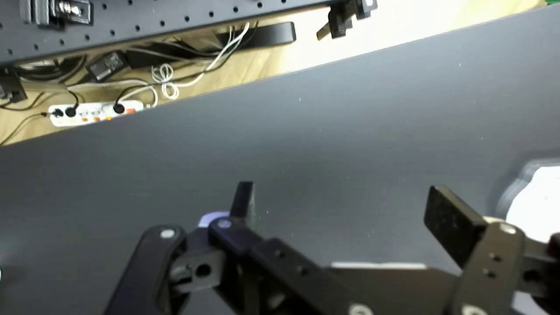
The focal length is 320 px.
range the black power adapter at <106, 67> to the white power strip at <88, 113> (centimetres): 18.5
